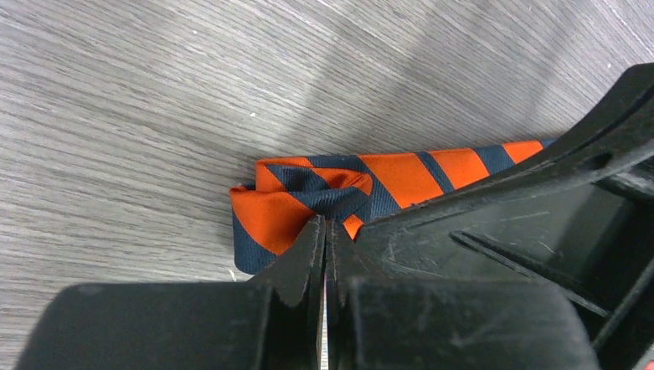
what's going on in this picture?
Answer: a black gripper is positioned over a bunched-up piece of orange and navy striped fabric lying on a grey wood-grain surface.
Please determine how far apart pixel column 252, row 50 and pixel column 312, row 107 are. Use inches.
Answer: 1.4 inches.
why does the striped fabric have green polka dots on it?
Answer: it doesn't have polka dots, just orange and navy stripes.
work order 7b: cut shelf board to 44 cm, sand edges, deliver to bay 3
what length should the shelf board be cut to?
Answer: 44 cm
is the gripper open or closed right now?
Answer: it looks open, with the black jaws spread apart.
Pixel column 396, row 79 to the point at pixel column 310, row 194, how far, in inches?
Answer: 2.9 inches.
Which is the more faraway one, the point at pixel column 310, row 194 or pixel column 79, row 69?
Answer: The point at pixel column 310, row 194.
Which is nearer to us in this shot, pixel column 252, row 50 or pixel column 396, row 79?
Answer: Pixel column 252, row 50.
